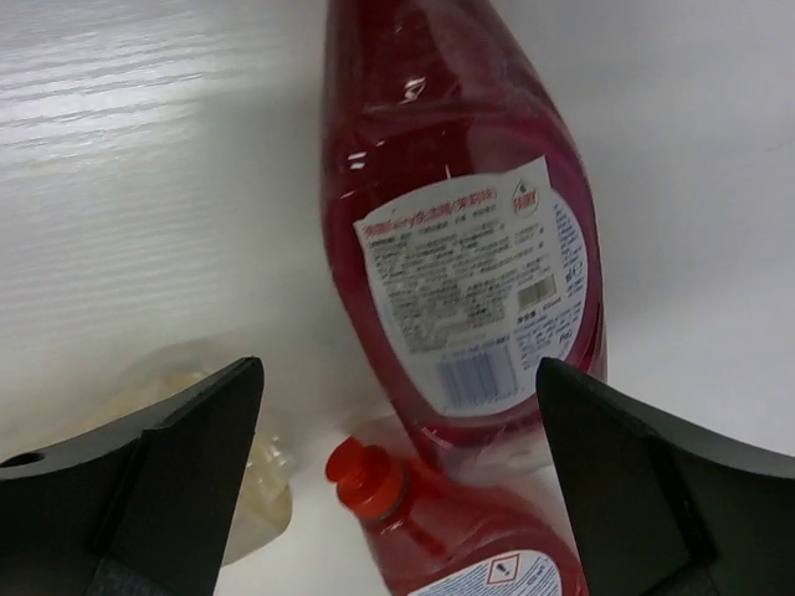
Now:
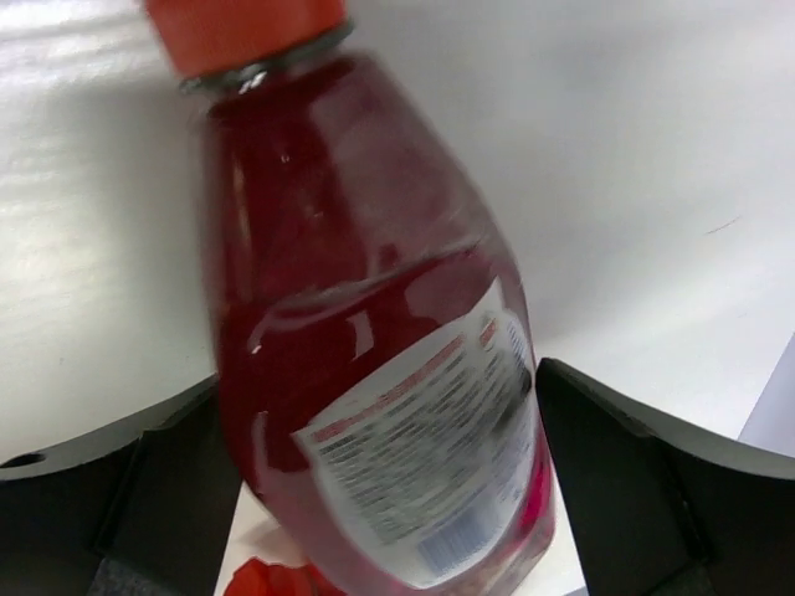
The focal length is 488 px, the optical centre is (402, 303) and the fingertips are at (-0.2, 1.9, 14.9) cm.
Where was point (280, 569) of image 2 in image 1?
[373, 453]
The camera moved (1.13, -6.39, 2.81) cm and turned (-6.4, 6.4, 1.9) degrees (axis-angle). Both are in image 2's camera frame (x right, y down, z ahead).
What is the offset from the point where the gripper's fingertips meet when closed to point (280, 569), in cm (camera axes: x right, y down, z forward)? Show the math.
In image 1: (373, 453)
Lens distortion: small
With the camera's turn undone = (373, 453) rotated by (6.4, -6.4, -1.9) degrees = (323, 398)
Parallax in y = 398 − 569 = -171 px
Pixels from centre = 398 − 303 = 95 px
Depth = (focal length × move down − pixels from centre × move ahead) / parallax = (488 × (-6.39) − 95 × 2.81) / (-171) = (-3118.32 − 266.95) / (-171) = -3385.27 / (-171) = 19.8 cm
Right of the camera = (x − centre x) × depth / focal length = (280 − 402) × 19.8 / 488 = -5.0 cm
Down from the camera = (y − centre y) × depth / focal length = (569 − 303) × 19.8 / 488 = 10.8 cm
From the fingertips = (right, down, depth) − fingertips = (-5.0, 10.8, 19.8) − (-0.2, 1.9, 14.9) = (-4.8, 8.9, 4.9) cm
Between the fingers? no
